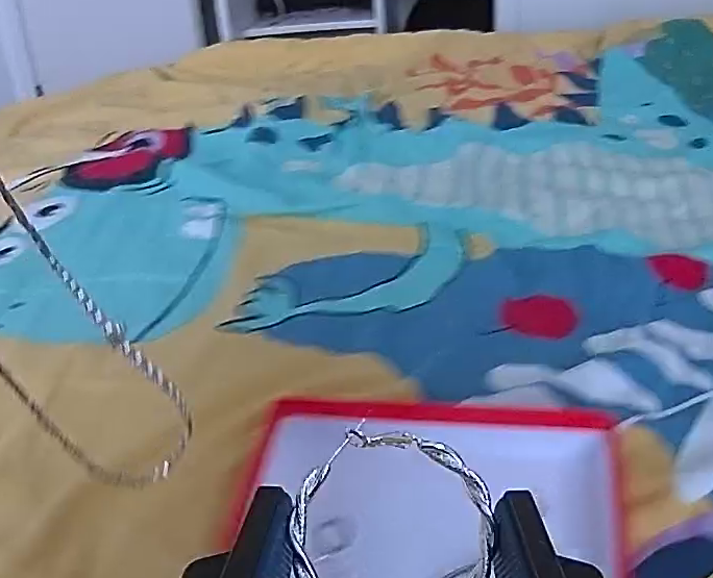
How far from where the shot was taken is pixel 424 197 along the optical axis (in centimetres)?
64.6

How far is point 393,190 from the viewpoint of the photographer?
2.174 feet

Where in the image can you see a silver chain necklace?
(35, 248)

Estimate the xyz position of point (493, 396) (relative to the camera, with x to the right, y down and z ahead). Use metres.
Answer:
(0.091, 0.071, 0.415)

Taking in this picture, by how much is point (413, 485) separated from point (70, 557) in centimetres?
22.1

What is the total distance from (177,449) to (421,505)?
16.9cm

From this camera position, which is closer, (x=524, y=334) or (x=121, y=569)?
(x=121, y=569)

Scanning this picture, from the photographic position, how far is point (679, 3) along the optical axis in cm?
129.1

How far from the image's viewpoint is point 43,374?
48.8cm

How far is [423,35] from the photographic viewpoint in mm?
1142

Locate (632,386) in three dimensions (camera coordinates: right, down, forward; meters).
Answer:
(0.184, 0.063, 0.398)

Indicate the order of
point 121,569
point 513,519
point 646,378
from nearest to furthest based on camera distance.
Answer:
point 513,519, point 121,569, point 646,378

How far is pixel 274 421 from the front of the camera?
1.264 ft

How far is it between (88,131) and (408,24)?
109.0cm

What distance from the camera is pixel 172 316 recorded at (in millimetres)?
535

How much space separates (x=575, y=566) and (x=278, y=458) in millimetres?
313

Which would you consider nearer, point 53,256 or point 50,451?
point 50,451

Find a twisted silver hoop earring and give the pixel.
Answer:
(395, 534)

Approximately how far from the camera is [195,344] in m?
0.499
